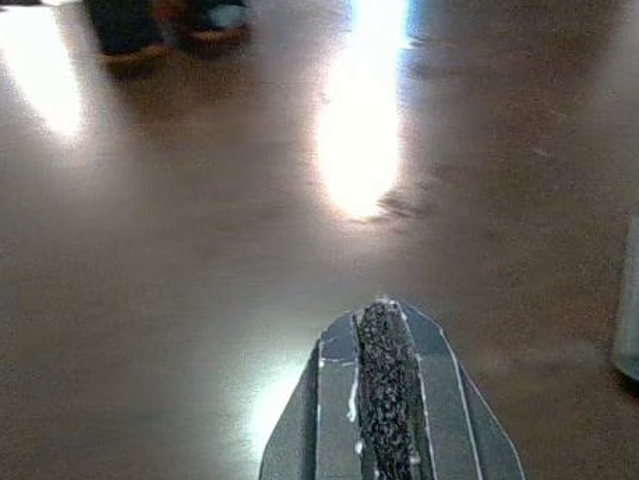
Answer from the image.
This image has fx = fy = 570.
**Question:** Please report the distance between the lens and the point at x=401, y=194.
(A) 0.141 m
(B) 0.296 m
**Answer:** (B) 0.296 m

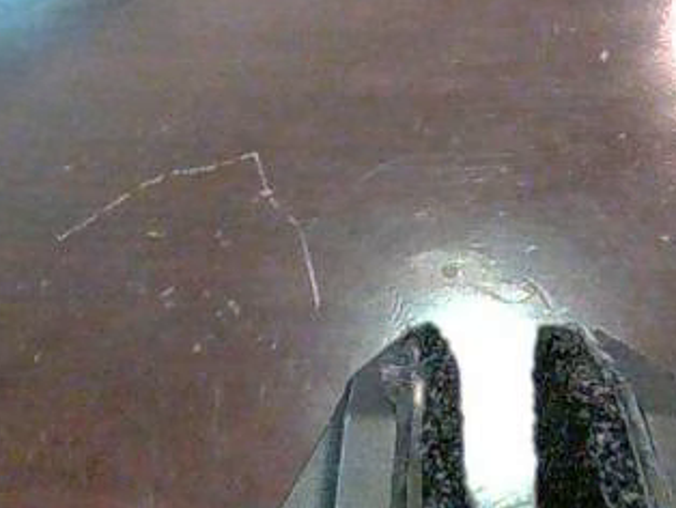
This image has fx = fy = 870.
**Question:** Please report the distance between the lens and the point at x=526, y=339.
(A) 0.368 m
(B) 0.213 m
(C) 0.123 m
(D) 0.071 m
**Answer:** (C) 0.123 m

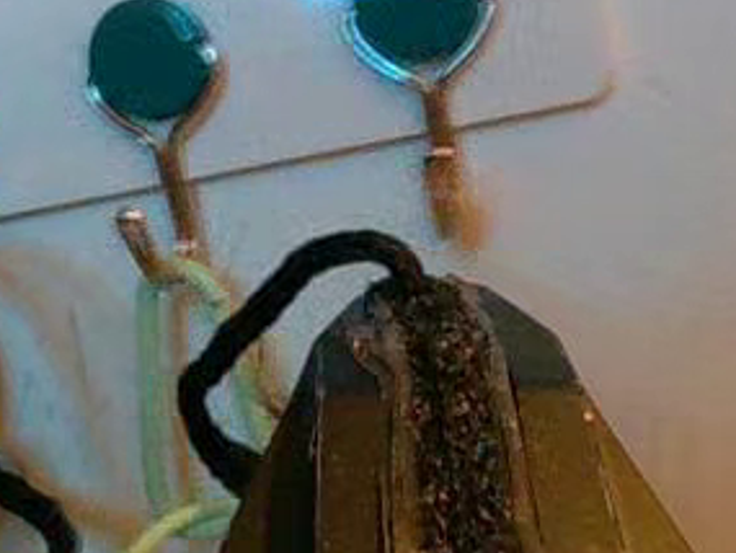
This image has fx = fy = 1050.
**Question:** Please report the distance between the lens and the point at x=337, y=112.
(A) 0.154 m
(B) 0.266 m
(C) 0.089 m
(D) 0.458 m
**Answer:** (A) 0.154 m

